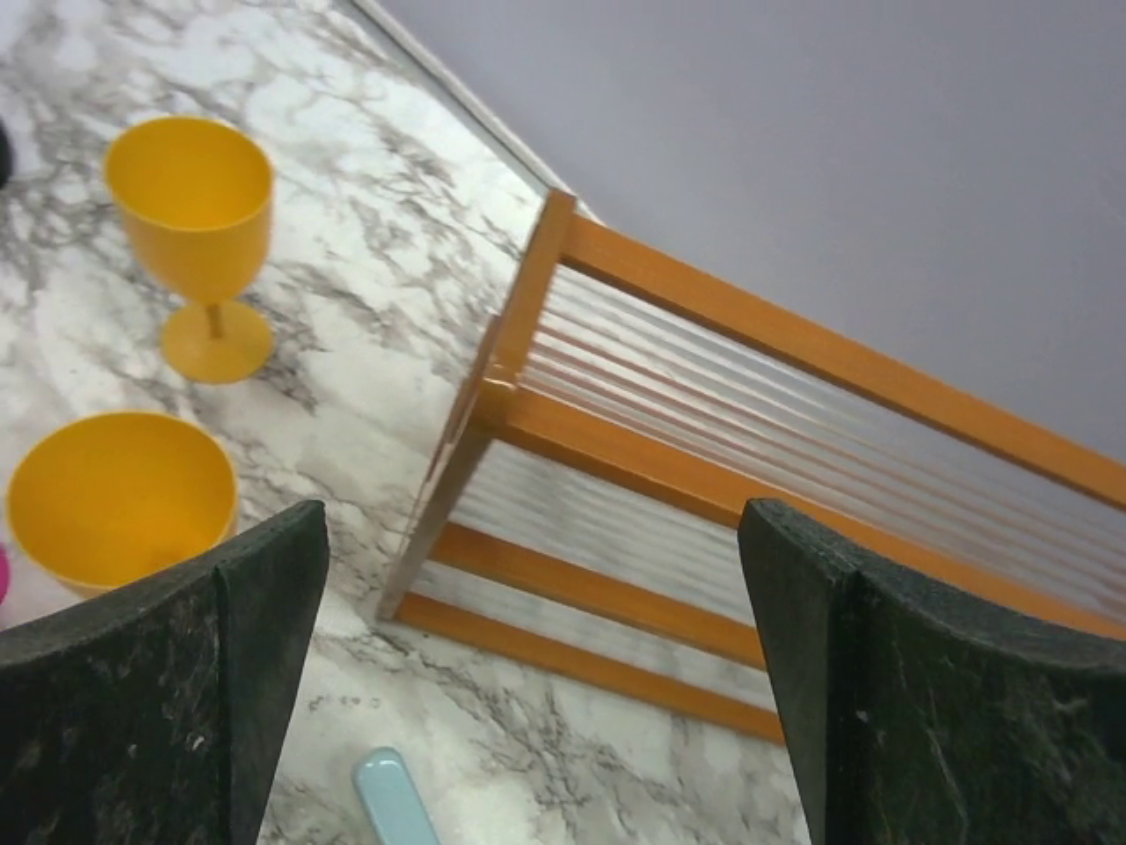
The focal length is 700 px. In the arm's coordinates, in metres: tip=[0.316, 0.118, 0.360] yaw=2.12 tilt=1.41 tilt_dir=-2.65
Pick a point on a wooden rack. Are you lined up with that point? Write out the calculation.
Wooden rack: at (678, 449)
Spot straight below the gripper: (360, 718)
Error right in the image ≈ 0.069 m
Error up in the image ≈ 0.054 m
Image right, in the arm's axes = (cos(yaw), sin(yaw)) = (cos(2.12), sin(2.12)) = (-0.522, 0.853)
Image up, in the arm's axes = (-sin(yaw), cos(yaw)) = (-0.853, -0.522)
Move = error right · image right + error up · image up = 0.069 · (-0.522, 0.853) + 0.054 · (-0.853, -0.522) = (-0.082, 0.031) m
New position = tip + move = (0.316, 0.118) + (-0.082, 0.031) = (0.234, 0.149) m
Distance to move = √((-0.082)² + 0.031²) = 0.088 m
Lined up (within 0.02 m)? 0.088 ≥ 0.02, so no
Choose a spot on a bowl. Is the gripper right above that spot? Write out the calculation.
Bowl: at (127, 493)
Spot straight below the gripper: (360, 718)
Error right in the image ≈ -0.135 m
Error up in the image ≈ 0.085 m
Image right, in the arm's axes = (cos(yaw), sin(yaw)) = (cos(2.12), sin(2.12)) = (-0.522, 0.853)
Image up, in the arm's axes = (-sin(yaw), cos(yaw)) = (-0.853, -0.522)
Move = error right · image right + error up · image up = -0.135 · (-0.522, 0.853) + 0.085 · (-0.853, -0.522) = (-0.002, -0.160) m
New position = tip + move = (0.316, 0.118) + (-0.002, -0.160) = (0.314, -0.042) m
Distance to move = √((-0.002)² + (-0.160)²) = 0.160 m
Lined up (within 0.02 m)? 0.160 ≥ 0.02, so no
